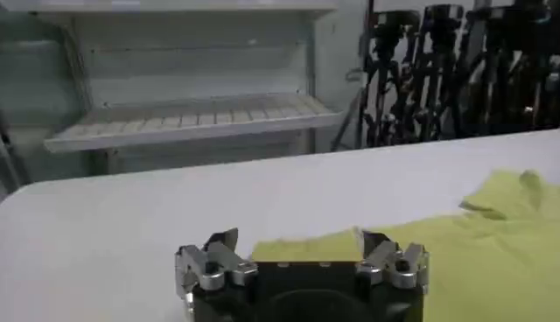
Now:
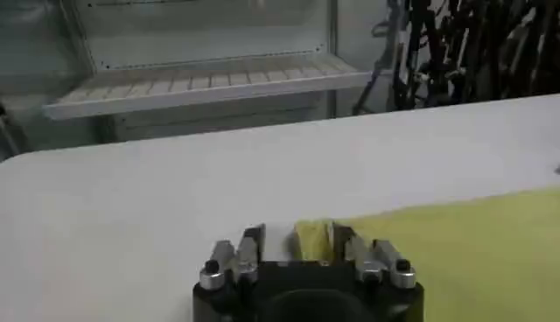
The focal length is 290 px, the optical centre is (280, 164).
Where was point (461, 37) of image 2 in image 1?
[422, 83]
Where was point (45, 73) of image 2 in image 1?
[49, 111]
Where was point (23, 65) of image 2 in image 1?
[30, 103]
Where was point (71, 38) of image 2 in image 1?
[73, 79]
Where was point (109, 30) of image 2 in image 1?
[109, 72]
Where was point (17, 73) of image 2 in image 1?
[24, 111]
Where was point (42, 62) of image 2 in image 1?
[46, 101]
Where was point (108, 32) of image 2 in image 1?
[107, 74]
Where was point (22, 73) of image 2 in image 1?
[28, 110]
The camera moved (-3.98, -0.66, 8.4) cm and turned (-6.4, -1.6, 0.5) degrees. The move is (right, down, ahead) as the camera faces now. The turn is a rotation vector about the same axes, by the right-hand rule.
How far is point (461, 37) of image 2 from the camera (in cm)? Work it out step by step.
Same point in image 1: (422, 83)
Lens distortion: small
Without the rotation = (422, 83) rotated by (6.4, 1.6, -0.5) degrees = (437, 44)
Disparity in x = 437 − 461 = -24 px
Pixels from centre = 437 − 280 = 157 px
Depth = (focal length × move right − pixels from centre × move ahead) / disparity = (290 × (-3.98) − 157 × 8.4) / (-24) = (-1154.2 − 1318.8) / (-24) = -2473 / (-24) = 103.0 cm
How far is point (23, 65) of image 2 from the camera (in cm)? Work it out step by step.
Same point in image 1: (30, 103)
Lens distortion: small
Without the rotation = (30, 103) rotated by (6.4, 1.6, -0.5) degrees = (36, 72)
Disparity in x = 36 − 23 = 13 px
Pixels from centre = 36 − 280 = -244 px
Depth = (focal length × move right − pixels from centre × move ahead) / disparity = (290 × (-3.98) − (-244) × 8.4) / 13 = (-1154.2 − (-2049.6)) / 13 = 895.4 / 13 = 68.9 cm
